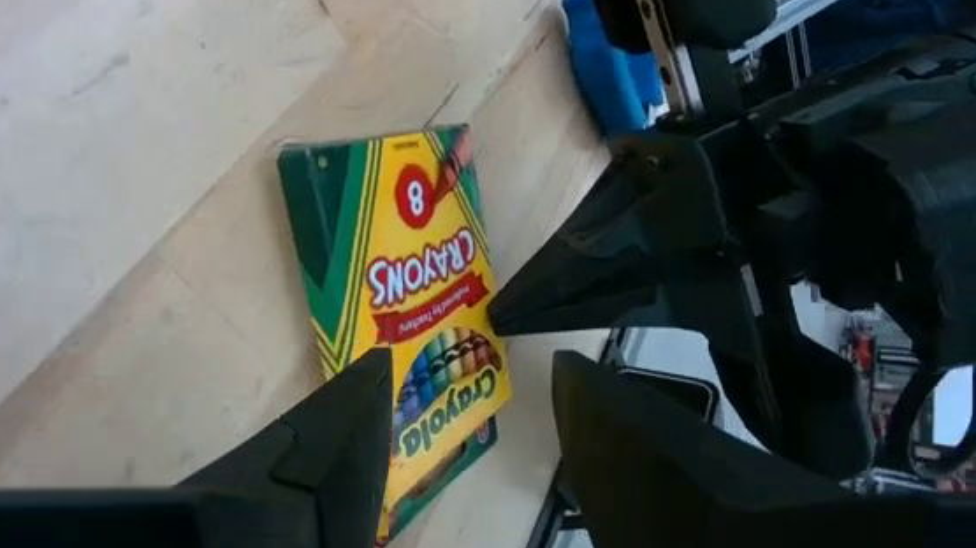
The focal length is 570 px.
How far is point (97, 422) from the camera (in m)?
0.110
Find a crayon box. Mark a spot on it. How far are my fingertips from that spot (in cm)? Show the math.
Where the fingertips would meet: at (474, 372), depth ≈ 11.0 cm
Crayon box: at (384, 190), depth ≈ 15.5 cm
Forward = object depth − fingertip depth = 15.5 − 11.0 = 4.5 cm
Right of the fingertips ≈ -2.0 cm
Down from the fingertips ≈ -4.1 cm
Distance = √(forward² + right² + down²) = √(4.5² + (-2.0)² + (-4.1)²) = 6.4 cm
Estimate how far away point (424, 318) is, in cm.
16.8
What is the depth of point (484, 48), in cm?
20.7
